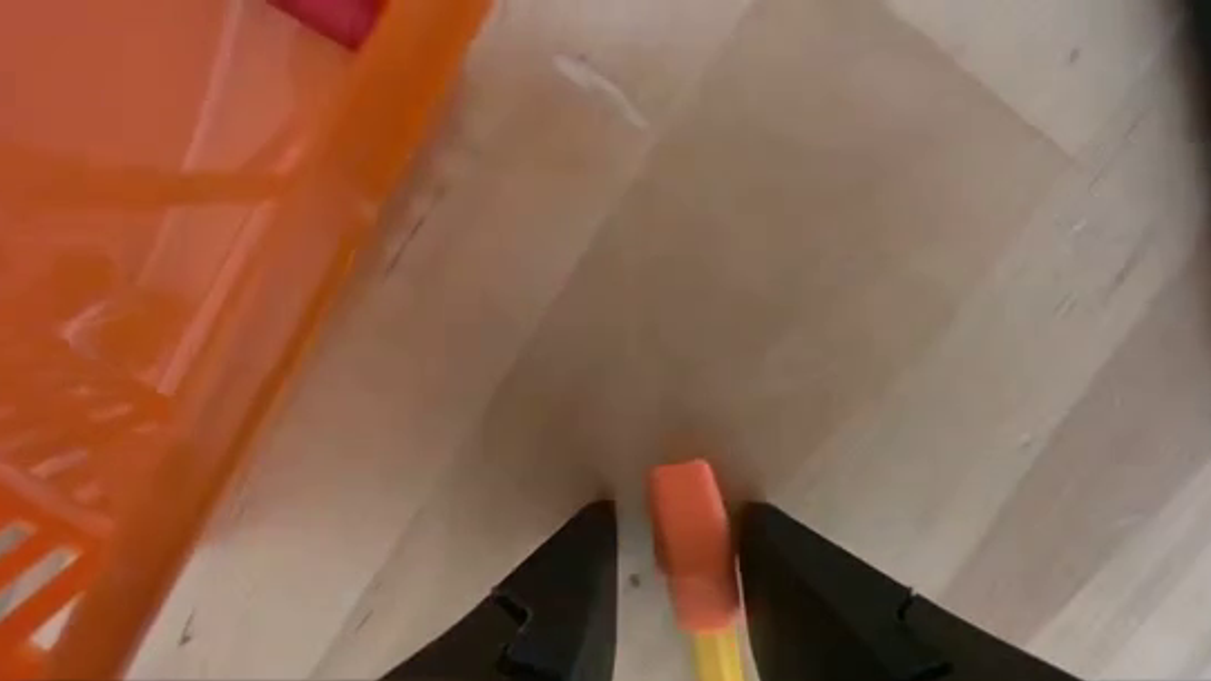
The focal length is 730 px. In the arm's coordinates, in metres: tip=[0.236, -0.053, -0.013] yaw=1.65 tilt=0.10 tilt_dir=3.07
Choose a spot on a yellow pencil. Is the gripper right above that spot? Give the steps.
Yellow pencil: at (707, 648)
Spot straight below the gripper: (687, 530)
Offset right in the image ≈ 0.004 m
Offset up in the image ≈ -0.018 m
Image right, in the arm's axes = (cos(yaw), sin(yaw)) = (cos(1.65), sin(1.65)) = (-0.079, 0.997)
Image up, in the arm's axes = (-sin(yaw), cos(yaw)) = (-0.997, -0.079)
Move = offset right * image right + offset up * image up = 0.004 * (-0.079, 0.997) + (-0.018) * (-0.997, -0.079) = (0.018, 0.005) m
Target = tip + move = (0.236, -0.053) + (0.018, 0.005) = (0.254, -0.048) m
Distance to move = sqrt(0.018^2 + 0.005^2) = 0.019 m
Lined up (within 0.02 m)? 0.019 < 0.02, so yes
